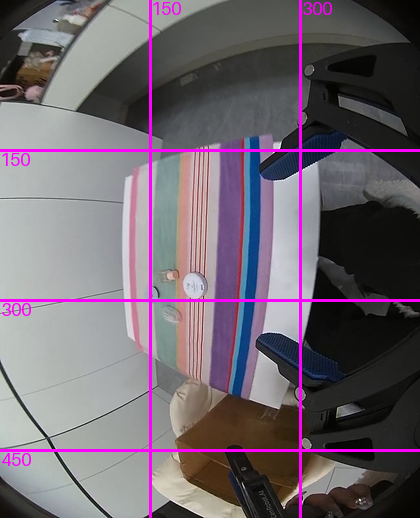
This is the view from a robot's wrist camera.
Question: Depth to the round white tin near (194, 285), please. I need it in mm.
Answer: 411

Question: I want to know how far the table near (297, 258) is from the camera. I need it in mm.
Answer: 302

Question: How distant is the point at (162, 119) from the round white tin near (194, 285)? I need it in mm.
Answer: 1184

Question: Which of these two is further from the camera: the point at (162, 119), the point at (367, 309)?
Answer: point at (162, 119)

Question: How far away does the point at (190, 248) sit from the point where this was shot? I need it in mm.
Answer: 427

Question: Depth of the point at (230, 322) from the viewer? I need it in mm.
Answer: 384

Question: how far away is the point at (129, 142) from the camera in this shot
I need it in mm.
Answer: 886

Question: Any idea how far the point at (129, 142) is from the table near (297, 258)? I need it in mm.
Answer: 1015

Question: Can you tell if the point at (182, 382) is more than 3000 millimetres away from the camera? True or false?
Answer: False

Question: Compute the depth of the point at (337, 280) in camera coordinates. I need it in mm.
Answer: 612

